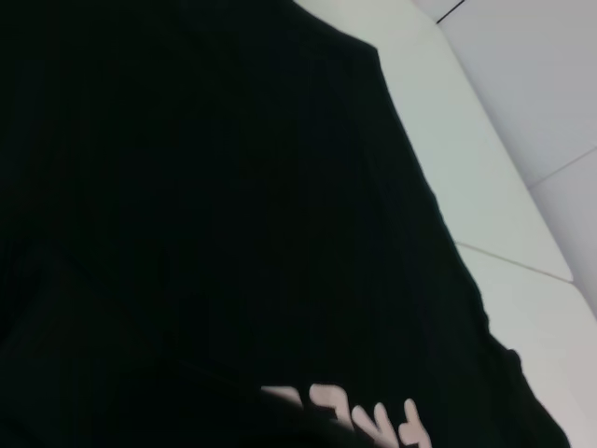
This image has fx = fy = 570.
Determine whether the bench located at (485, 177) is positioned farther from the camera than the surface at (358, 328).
yep

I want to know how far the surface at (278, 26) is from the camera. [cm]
about 54.6 cm

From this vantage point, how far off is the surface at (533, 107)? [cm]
about 91.2 cm

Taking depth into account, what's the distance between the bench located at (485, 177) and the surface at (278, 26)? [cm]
about 37.6 cm

